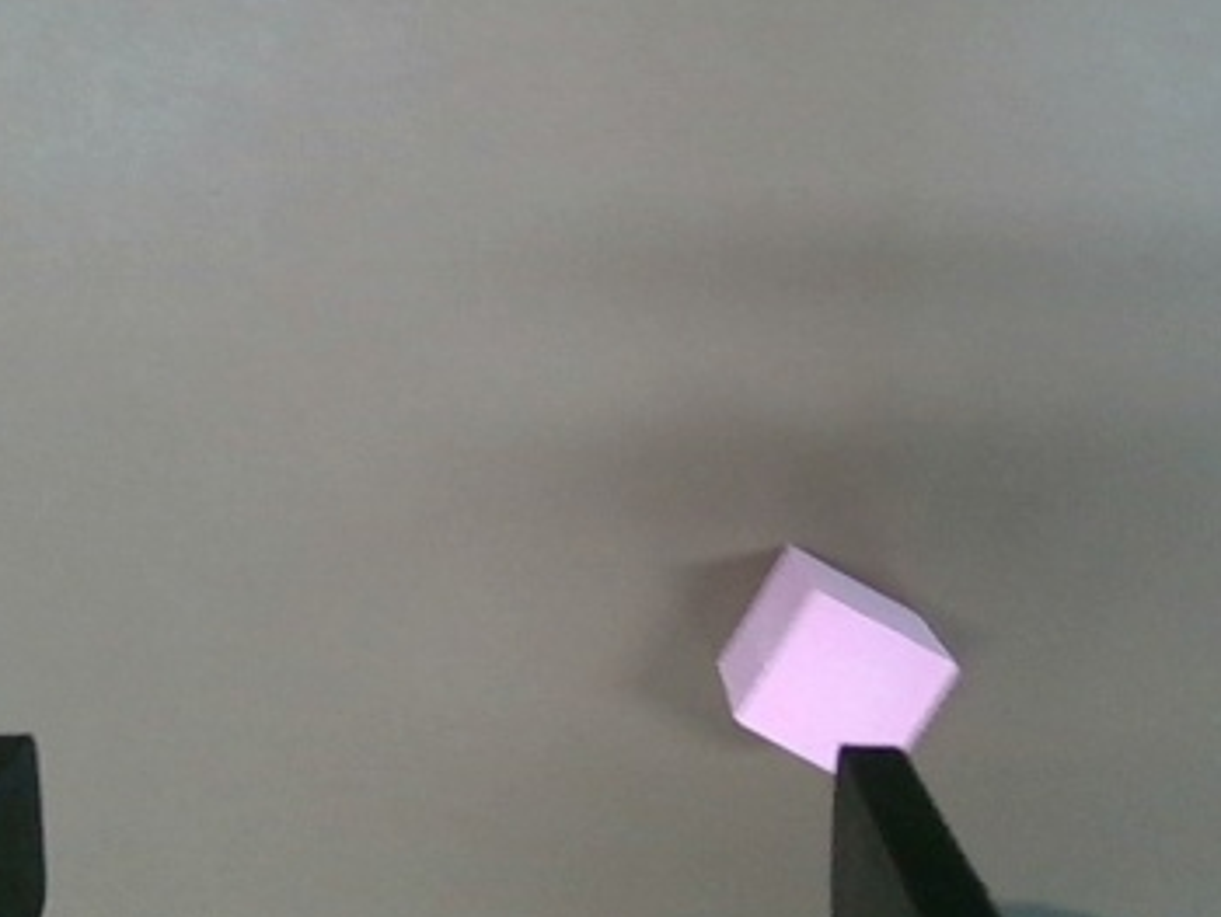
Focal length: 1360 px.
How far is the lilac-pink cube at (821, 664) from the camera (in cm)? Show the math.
True size ≈ 7.7 cm
Opposite edges: (743, 622), (925, 720)
Apparent size = √((925 - 743)² + (720 - 622)²) = 207 px
Distance = focal length · true size / apparent size = 1360 · 7.7 / 207 = 50.6 cm
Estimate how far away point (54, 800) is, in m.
0.578
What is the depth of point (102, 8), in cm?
54.0
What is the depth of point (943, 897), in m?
0.114
